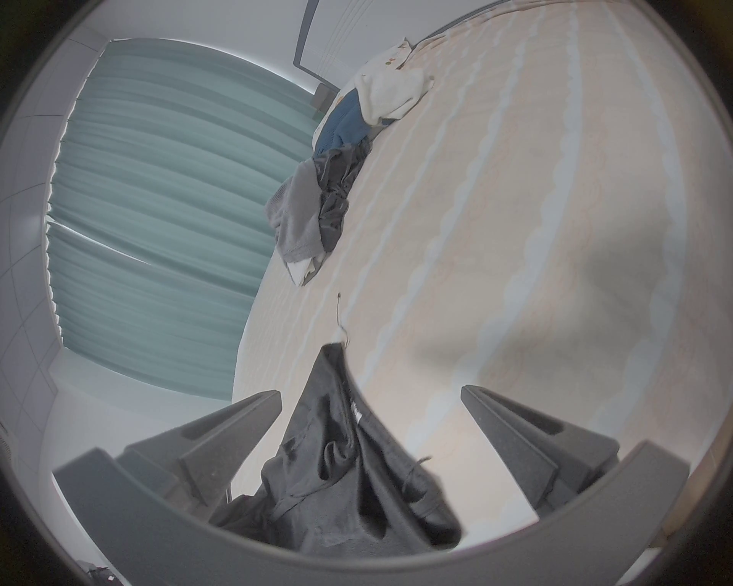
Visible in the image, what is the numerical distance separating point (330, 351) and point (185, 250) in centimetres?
173.5

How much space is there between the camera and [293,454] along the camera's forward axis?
0.210 metres

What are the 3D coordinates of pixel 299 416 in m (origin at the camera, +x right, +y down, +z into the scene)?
(-0.090, 0.166, 0.235)

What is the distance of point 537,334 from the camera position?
8.1 centimetres

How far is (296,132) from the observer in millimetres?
1144

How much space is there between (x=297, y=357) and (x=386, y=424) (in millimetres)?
227

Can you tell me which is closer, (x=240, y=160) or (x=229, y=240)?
(x=240, y=160)

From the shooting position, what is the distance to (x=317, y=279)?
351 millimetres

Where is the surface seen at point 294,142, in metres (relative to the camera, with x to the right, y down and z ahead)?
(-0.523, -1.099, 1.181)

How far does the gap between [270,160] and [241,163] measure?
21.1 cm

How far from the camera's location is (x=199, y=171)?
98.7cm

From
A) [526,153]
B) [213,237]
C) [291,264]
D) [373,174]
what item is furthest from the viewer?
[213,237]

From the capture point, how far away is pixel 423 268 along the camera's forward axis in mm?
163

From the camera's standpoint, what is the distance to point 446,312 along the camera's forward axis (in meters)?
0.132

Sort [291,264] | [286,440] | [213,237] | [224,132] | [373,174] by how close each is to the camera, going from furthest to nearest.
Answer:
[213,237]
[224,132]
[291,264]
[373,174]
[286,440]

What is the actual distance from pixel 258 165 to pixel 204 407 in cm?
268.6

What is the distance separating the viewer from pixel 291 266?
0.375m

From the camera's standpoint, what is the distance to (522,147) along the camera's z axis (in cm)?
10.7

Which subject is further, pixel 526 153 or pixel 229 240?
pixel 229 240

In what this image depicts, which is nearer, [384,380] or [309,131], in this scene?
[384,380]

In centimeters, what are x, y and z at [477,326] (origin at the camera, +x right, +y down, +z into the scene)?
(6.9, 2.0, 11.2)

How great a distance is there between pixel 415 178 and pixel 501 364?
211 mm

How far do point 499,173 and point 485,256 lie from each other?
7.3 cm
